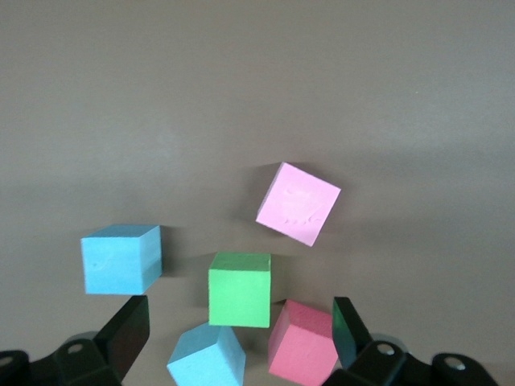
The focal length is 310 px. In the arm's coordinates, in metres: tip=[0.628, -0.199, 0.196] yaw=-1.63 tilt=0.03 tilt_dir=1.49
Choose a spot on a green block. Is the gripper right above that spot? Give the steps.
Green block: pixel (240, 289)
Spot straight below the gripper: (256, 234)
Offset right in the picture: about -0.014 m
Offset up in the picture: about -0.044 m
Picture right, in the arm's axes = (cos(yaw), sin(yaw)) = (cos(-1.63), sin(-1.63)) = (-0.059, -0.998)
Picture up, in the arm's axes = (-sin(yaw), cos(yaw)) = (0.998, -0.059)
Move = offset right * picture right + offset up * picture up = -0.014 * (-0.059, -0.998) + (-0.044) * (0.998, -0.059) = (-0.043, 0.017) m
New position = tip + move = (0.628, -0.199) + (-0.043, 0.017) = (0.585, -0.182) m
Length of the move = sqrt((-0.043)^2 + 0.017^2) = 0.046 m
Lined up (within 0.02 m)? 0.046 >= 0.02, so no
